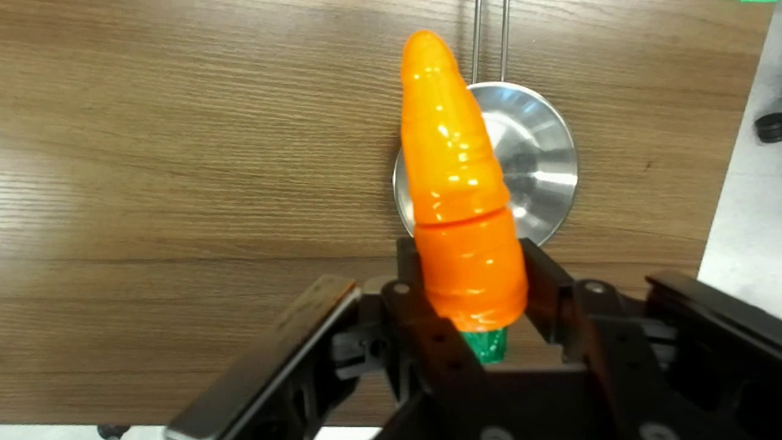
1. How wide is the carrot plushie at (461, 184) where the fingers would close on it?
3.0cm
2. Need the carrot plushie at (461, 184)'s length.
11.3cm
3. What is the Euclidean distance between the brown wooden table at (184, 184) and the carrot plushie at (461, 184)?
26.5cm
